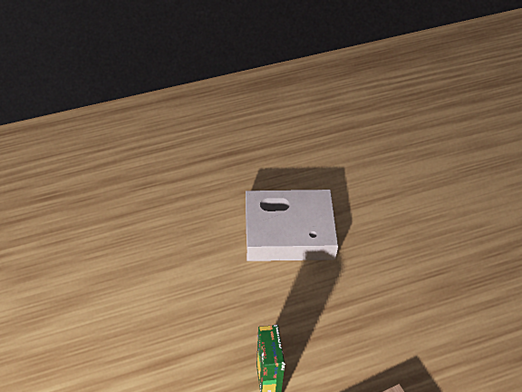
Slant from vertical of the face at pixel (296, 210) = 90 deg
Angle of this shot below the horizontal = 51 deg
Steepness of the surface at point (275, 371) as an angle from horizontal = 90 deg
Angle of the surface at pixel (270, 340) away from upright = 90 deg
